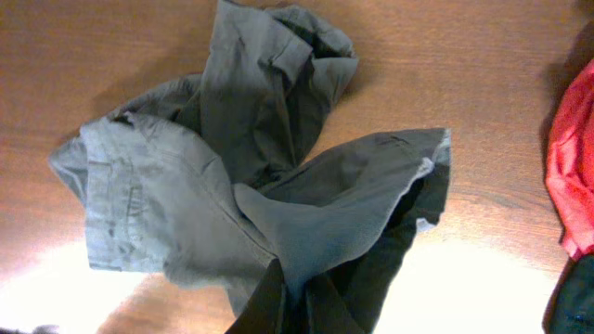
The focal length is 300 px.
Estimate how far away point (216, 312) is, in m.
0.453
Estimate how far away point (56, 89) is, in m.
0.493
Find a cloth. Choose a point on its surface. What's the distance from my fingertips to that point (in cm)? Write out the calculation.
Where the fingertips would meet: pixel (293, 276), depth ≈ 9.5 cm
Cloth: pixel (570, 166), depth ≈ 35.9 cm
Forward = object depth - fingertip depth = 35.9 - 9.5 = 26.4 cm
Right of the fingertips ≈ 33.3 cm
Down from the fingertips ≈ -3.4 cm
Distance = √(forward² + right² + down²) = √(26.4² + 33.3² + (-3.4)²) = 42.6 cm
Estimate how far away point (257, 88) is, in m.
0.402
